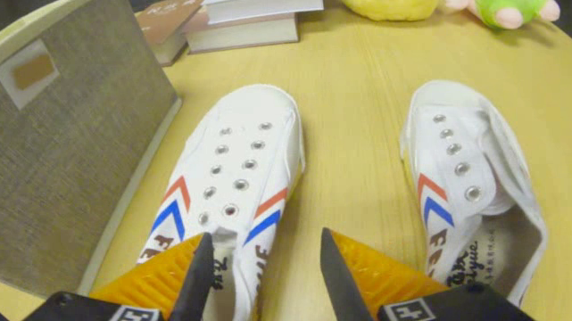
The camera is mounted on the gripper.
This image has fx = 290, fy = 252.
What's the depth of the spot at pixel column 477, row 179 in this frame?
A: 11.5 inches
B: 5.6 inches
B

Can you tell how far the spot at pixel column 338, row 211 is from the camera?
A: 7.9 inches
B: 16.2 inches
A

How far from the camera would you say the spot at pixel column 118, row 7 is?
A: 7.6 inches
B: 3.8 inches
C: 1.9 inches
A

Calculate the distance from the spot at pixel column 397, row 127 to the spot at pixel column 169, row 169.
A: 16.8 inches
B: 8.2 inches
B

